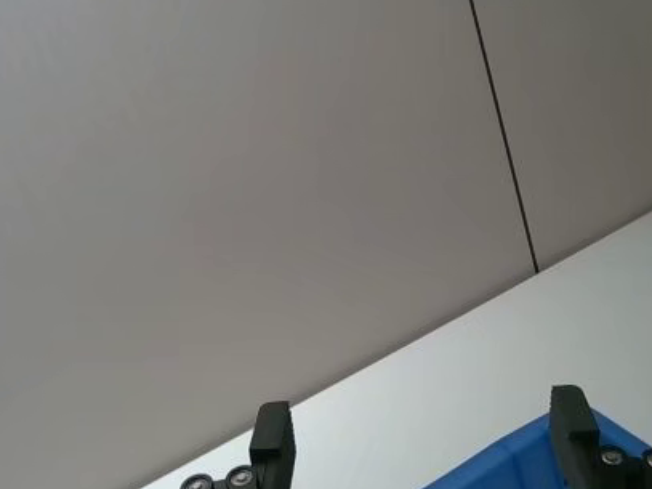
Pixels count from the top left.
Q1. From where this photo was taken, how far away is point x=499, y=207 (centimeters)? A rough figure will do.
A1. Maybe 62 cm.

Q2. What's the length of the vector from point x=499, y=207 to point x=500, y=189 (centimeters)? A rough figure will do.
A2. I get 2 cm.

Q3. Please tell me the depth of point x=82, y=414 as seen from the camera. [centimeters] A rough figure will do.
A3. Depth: 51 cm.

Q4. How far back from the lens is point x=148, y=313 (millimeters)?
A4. Approximately 513 mm.

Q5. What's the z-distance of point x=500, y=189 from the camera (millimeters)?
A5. Estimated at 617 mm.

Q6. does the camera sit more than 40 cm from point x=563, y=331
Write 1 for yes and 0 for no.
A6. 1

